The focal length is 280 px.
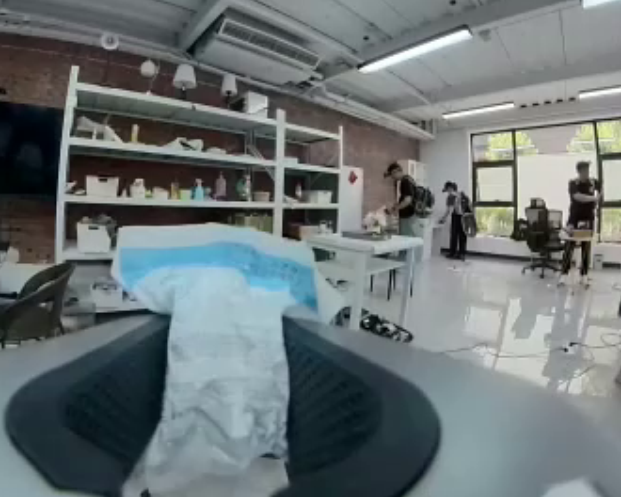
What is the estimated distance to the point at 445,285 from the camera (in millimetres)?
3962

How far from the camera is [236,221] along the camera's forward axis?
261.6cm

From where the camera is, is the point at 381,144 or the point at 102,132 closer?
the point at 102,132

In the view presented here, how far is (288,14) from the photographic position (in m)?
2.141

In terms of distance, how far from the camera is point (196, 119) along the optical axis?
2379mm

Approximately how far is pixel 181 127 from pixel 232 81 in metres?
0.738

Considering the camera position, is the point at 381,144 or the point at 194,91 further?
the point at 381,144

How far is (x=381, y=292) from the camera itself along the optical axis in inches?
138.46

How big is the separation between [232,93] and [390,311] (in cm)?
261.5

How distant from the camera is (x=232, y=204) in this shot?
7.937 ft

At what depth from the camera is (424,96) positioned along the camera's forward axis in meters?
4.174

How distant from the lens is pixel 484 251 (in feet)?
18.491

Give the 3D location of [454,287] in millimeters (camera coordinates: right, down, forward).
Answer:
(1907, 550, 3866)

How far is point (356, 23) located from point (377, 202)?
3.231m

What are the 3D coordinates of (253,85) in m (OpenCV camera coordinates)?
(-0.619, -1.955, 3.009)

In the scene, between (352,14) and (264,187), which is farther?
(264,187)

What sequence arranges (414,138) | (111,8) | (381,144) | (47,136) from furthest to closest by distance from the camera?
(414,138) > (381,144) > (111,8) > (47,136)

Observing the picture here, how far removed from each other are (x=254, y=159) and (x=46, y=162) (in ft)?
5.960

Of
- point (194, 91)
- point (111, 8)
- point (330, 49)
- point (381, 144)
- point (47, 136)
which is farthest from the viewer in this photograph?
point (381, 144)

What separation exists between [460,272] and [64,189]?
5212 mm

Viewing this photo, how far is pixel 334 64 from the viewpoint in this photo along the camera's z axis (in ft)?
10.557

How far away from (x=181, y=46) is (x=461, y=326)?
3891mm

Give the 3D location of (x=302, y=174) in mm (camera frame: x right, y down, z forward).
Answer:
(-89, -971, 3705)
